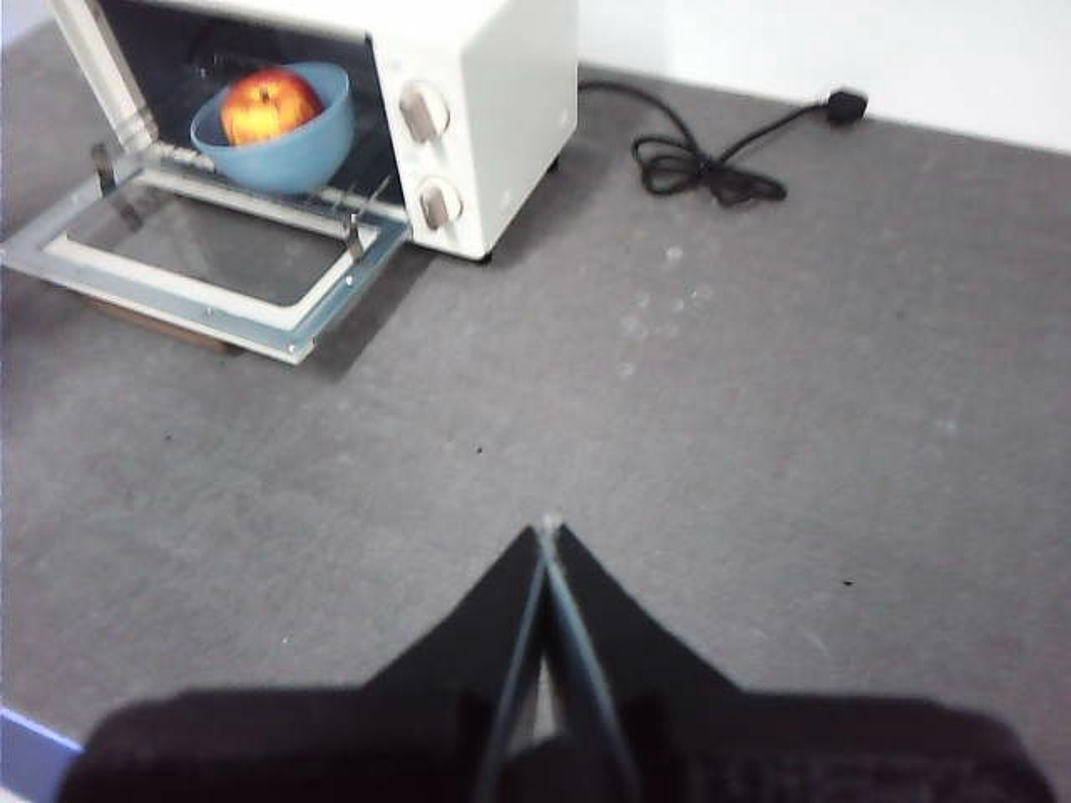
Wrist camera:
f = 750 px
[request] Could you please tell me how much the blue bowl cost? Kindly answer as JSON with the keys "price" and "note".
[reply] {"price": null, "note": "The price can't be told from the photo."}
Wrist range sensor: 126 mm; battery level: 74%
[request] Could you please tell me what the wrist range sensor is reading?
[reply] 126 mm
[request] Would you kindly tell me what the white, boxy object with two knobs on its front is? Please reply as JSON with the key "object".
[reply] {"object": "toaster oven"}
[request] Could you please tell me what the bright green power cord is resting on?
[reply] The cord is black; it's on a grey surface.
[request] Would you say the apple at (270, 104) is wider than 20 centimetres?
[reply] No
